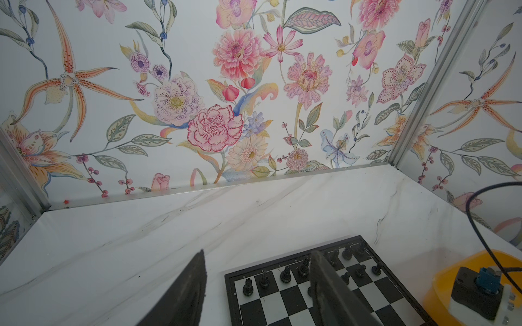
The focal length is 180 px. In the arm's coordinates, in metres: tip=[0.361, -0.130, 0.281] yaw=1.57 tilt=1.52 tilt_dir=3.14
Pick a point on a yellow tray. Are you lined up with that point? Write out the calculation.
Yellow tray: pixel (435, 303)
Going straight down, the gripper lands: below the image
Offset right in the image ≈ 0.310 m
Offset up in the image ≈ 0.090 m
Image right, in the arm's axes = (cos(yaw), sin(yaw)) = (cos(1.57), sin(1.57)) = (0.001, 1.000)
Image up, in the arm's axes = (-sin(yaw), cos(yaw)) = (-1.000, 0.001)
Move = offset right × image right + offset up × image up = 0.310 × (0.001, 1.000) + 0.090 × (-1.000, 0.001) = (-0.090, 0.310) m
Goal = tip + move = (0.361, -0.130) + (-0.090, 0.310) = (0.271, 0.180) m
Distance to move = √((-0.090)² + 0.310²) = 0.323 m
Lined up (within 0.02 m)? 0.323 ≥ 0.02, so no
